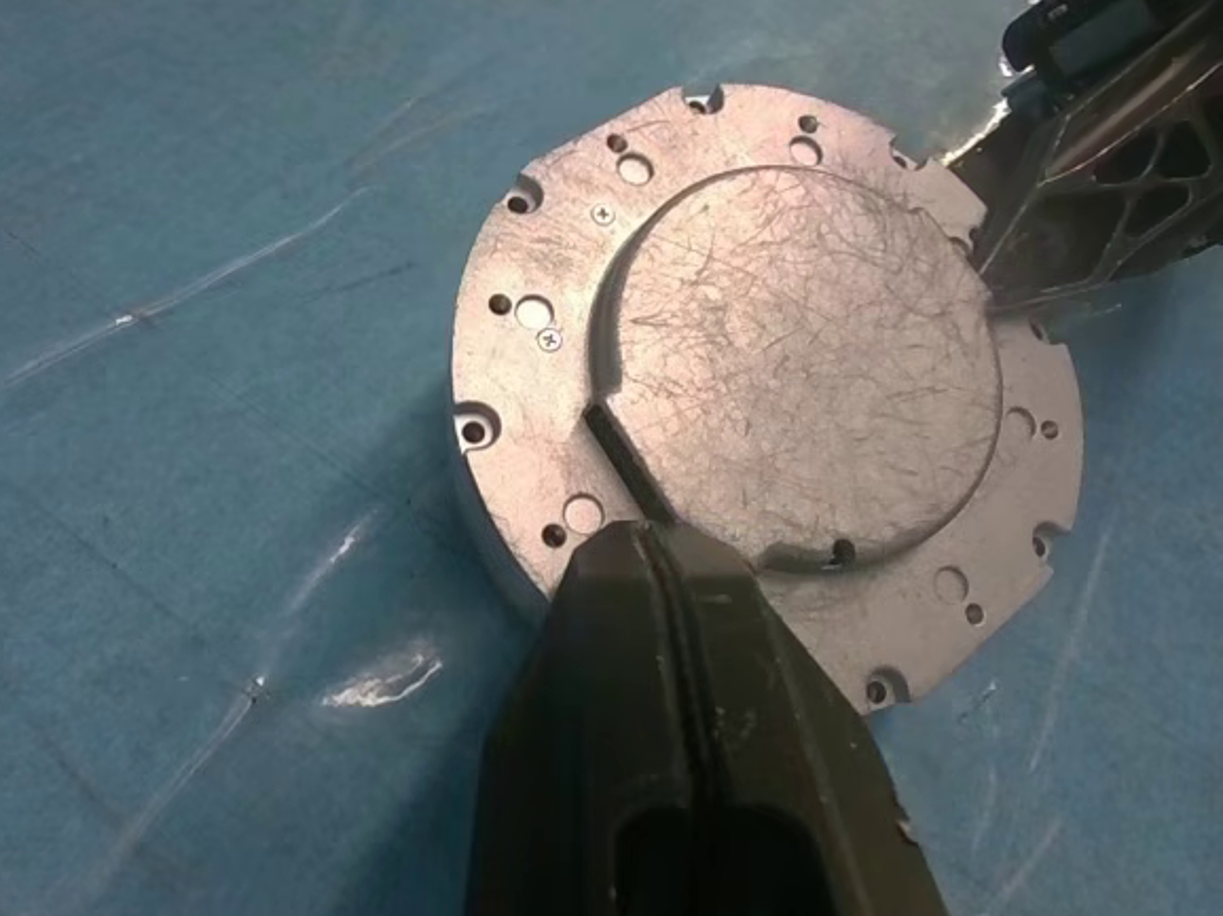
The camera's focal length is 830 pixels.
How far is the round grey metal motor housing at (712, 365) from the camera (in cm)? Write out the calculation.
True size ~ 9.3 cm
Edge pixels: (461, 289), (1079, 477)
Size in pixels = sqrt((1079 - 461)**2 + (477 - 289)**2) = 646 px
Depth = focal length * true size / size in pixels = 830 * 9.3 / 646 = 11.9 cm
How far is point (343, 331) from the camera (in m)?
0.157
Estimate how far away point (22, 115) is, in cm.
17.3
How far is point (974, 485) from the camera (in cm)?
11.2
